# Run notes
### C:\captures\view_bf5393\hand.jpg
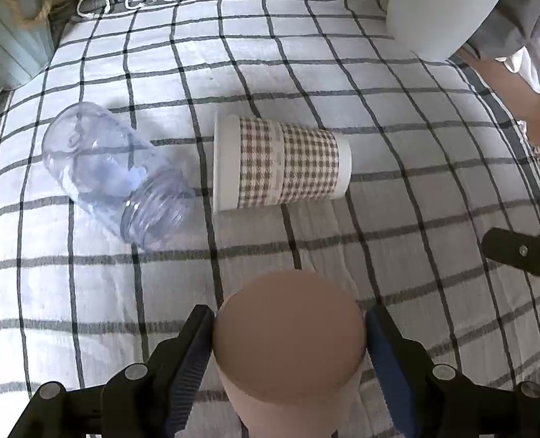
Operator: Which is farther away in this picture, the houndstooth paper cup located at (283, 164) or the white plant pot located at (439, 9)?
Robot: white plant pot
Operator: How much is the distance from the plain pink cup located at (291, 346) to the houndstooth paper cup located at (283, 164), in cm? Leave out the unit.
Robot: 12.9
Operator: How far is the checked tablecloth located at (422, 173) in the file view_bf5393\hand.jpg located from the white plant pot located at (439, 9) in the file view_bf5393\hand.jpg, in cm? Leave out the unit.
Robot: 21.6
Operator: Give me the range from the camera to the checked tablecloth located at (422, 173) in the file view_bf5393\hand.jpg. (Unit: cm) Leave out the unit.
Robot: 27.2
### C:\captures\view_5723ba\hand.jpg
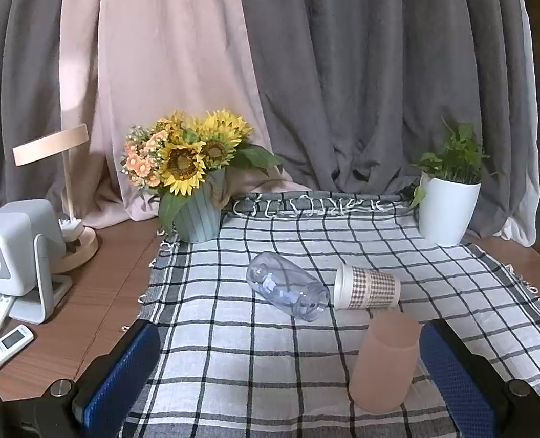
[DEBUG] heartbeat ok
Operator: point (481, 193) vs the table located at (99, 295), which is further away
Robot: point (481, 193)
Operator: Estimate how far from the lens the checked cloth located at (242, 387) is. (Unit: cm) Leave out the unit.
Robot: 34.4
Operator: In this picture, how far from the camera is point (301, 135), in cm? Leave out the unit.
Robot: 73.8
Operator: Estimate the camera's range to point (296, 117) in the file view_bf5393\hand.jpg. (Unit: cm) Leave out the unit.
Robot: 28.6
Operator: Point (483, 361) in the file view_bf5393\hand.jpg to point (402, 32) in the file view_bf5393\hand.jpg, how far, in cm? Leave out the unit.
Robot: 40.2
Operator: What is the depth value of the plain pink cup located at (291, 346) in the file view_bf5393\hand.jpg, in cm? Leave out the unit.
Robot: 9.6
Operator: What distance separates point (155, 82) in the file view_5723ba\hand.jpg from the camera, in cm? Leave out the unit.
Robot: 64.2
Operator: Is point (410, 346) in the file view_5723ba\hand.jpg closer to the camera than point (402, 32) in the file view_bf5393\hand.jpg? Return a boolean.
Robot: True
